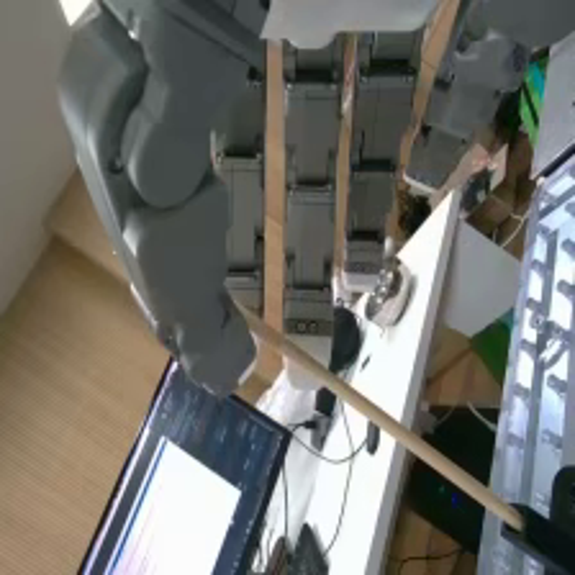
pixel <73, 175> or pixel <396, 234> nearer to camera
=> Pixel <73, 175>
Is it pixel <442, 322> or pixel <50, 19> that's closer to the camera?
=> Pixel <442, 322>
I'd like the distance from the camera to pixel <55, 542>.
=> 2.12 m
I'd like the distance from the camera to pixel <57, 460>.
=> 2.23 m
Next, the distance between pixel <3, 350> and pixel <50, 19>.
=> 1.61 m
